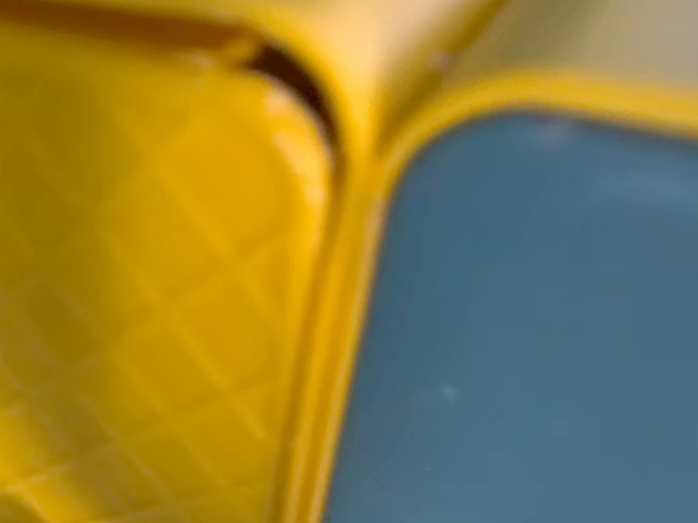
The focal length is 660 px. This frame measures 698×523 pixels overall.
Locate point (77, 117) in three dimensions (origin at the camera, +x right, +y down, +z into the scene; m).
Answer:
(-0.021, -0.010, 0.048)

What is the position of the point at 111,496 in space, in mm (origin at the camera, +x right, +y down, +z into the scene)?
(-28, 26, 72)

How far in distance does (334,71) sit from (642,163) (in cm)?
1.8

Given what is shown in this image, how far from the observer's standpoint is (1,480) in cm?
8.2

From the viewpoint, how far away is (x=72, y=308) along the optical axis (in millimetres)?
59

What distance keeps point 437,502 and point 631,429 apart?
0.016m

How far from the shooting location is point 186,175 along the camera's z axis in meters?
0.048

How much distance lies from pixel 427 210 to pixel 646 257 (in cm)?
1.3

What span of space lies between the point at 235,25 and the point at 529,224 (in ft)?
0.073

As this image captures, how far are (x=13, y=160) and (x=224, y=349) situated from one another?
0.93 inches

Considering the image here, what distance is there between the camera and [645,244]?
0.152 ft

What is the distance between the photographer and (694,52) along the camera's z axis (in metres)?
0.050

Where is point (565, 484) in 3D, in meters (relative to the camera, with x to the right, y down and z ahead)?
(0.016, 0.016, 0.055)

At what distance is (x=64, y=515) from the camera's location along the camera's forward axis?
79mm

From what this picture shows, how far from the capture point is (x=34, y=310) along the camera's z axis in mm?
61

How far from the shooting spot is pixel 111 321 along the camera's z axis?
0.058 metres

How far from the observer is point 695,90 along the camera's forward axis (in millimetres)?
45
